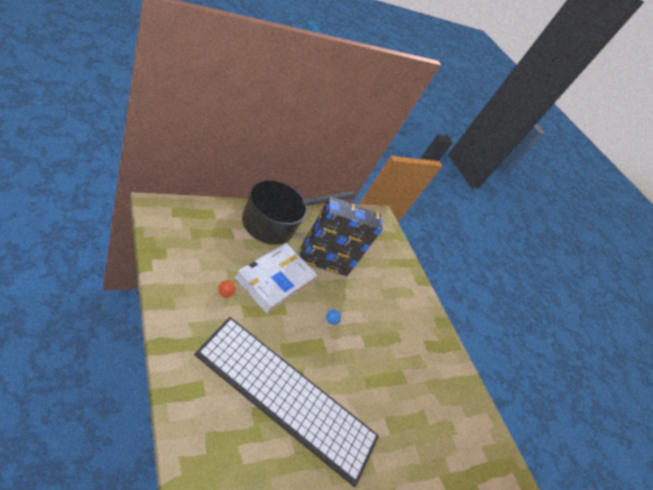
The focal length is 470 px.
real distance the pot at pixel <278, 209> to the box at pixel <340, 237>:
0.27 m
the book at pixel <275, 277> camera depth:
1.22 m
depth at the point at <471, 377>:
1.33 m
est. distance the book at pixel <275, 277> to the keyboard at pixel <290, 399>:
0.32 m
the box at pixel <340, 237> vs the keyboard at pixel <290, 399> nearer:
The keyboard
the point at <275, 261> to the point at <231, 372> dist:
0.34 m
